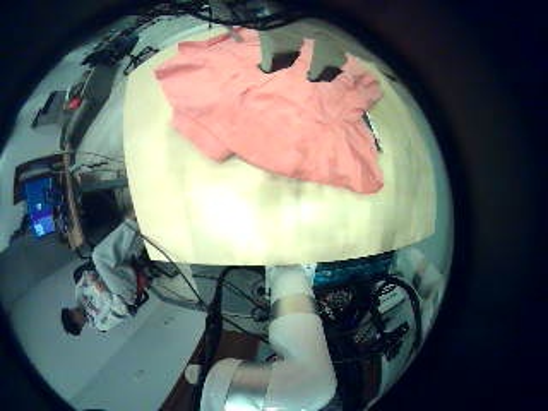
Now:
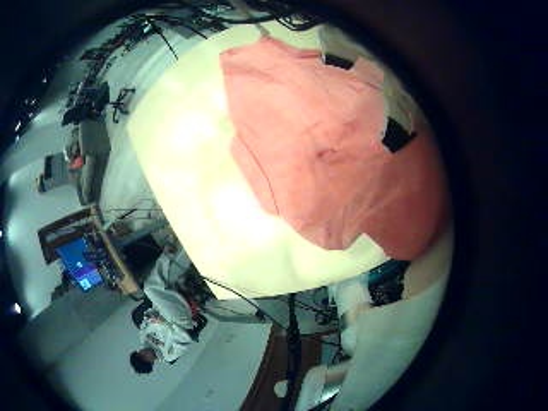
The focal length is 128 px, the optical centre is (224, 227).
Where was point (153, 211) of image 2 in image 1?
[123, 171]
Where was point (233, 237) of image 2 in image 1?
[177, 186]
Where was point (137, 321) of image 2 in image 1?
[77, 278]
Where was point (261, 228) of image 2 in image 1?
[204, 180]
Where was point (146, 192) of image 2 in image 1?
[122, 150]
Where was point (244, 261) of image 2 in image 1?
[181, 215]
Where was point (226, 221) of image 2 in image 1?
[175, 168]
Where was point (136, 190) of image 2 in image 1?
[114, 146]
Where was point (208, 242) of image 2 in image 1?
[152, 188]
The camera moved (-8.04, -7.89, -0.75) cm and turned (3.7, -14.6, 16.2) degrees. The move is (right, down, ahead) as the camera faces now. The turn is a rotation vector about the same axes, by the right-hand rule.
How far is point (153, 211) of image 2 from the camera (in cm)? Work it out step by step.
Match in image 1: (123, 171)
Lens distortion: too large to triangulate
Depth ≈ 162.4 cm
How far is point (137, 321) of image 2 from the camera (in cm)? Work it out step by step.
Match in image 1: (77, 278)
Lens distortion: too large to triangulate
Depth ≈ 108.8 cm
